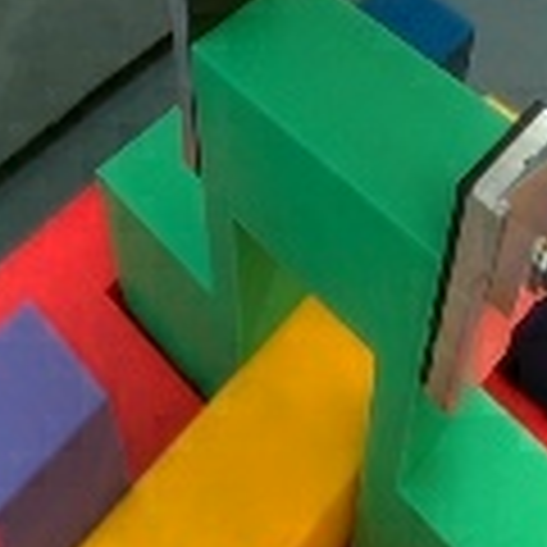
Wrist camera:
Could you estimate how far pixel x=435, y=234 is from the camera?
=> 11.8 cm
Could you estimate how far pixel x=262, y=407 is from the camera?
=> 17.9 cm
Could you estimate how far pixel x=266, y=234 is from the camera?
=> 15.4 cm
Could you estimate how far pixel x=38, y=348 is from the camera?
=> 15.7 cm
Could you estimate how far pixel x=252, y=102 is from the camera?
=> 13.8 cm
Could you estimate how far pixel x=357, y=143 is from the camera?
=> 13.0 cm
